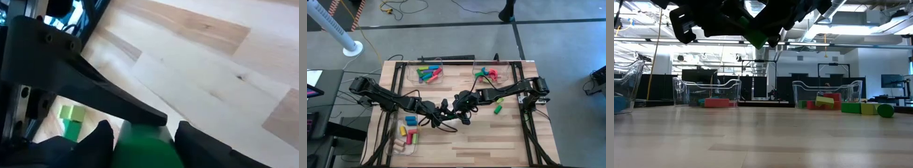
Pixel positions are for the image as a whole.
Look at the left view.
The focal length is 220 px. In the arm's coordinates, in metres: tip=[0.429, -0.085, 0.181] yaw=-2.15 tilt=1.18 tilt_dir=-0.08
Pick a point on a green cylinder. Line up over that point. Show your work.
Green cylinder: at (137, 157)
Where the gripper would land: (143, 133)
Offset right in the picture ≈ 0.010 m (measured parallel to the ground, though from here the point appears left of the landing spot)
Offset up in the picture ≈ -0.017 m
Picture right, in the arm's axes = (cos(yaw), sin(yaw)) = (cos(-2.15), sin(-2.15)) = (-0.547, -0.837)
Picture up, in the arm's axes = (-sin(yaw), cos(yaw)) = (0.837, -0.547)
Move = offset right * picture right + offset up * picture up = 0.010 * (-0.547, -0.837) + (-0.017) * (0.837, -0.547) = (-0.020, 0.001) m
Goal = tip + move = (0.429, -0.085) + (-0.020, 0.001) = (0.409, -0.084) m
Distance to move = sqrt((-0.020)^2 + 0.001^2) = 0.02002 m
Already lined up (within 0.02 m)? 0.02002 >= 0.02, so no
